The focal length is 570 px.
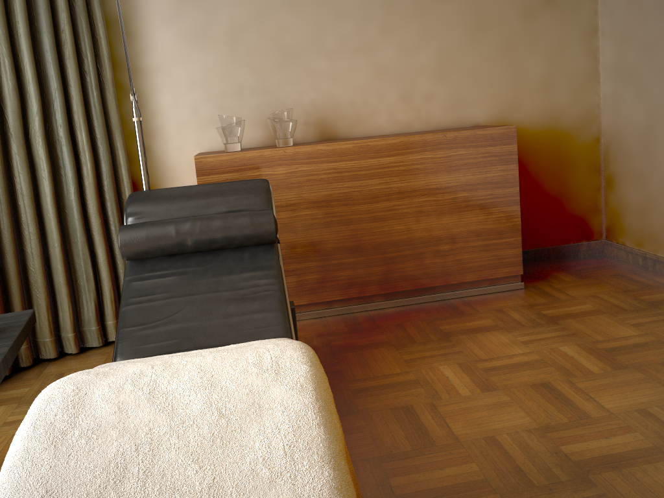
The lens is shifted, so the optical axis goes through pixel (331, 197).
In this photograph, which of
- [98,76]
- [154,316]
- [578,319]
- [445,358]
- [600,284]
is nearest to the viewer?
[154,316]

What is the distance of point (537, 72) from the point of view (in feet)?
11.4

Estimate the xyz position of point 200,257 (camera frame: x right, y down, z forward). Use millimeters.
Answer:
(-490, 223, 2138)

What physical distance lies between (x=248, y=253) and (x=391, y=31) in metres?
1.76

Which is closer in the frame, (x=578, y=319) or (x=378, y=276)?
(x=578, y=319)

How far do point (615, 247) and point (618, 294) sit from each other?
2.42 feet

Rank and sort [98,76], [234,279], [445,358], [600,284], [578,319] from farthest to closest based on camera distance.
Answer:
[600,284], [98,76], [578,319], [445,358], [234,279]

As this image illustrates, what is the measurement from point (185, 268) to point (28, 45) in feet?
4.34

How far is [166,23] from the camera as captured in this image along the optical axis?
3099mm

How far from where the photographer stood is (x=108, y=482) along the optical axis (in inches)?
38.3

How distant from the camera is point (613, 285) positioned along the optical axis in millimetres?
3072

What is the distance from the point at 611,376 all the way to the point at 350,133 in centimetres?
185

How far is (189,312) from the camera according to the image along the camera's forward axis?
1933mm

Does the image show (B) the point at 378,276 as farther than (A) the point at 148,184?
Yes

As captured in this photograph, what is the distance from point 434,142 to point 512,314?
94 centimetres

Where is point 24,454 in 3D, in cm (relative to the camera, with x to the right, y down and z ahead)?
(-55, 46, 103)

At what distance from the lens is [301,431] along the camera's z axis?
106cm

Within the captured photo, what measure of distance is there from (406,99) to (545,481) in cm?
226

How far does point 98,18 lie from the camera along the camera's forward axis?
283 centimetres

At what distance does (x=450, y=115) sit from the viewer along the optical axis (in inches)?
134

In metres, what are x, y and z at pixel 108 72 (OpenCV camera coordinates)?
(-1.12, -0.63, 2.86)

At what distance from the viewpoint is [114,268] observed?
2.91 m

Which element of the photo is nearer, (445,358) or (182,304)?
(182,304)
